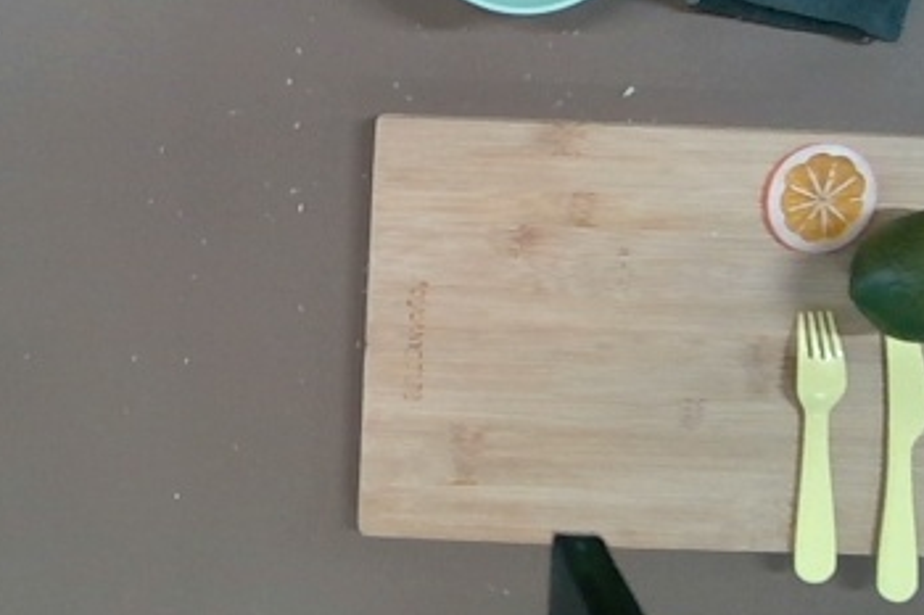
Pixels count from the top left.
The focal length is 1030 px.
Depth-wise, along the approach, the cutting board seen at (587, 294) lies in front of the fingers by 14.7in.
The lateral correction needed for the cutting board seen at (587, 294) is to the right.
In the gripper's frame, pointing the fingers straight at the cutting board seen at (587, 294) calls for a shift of 6.0in right and 1.6in down.
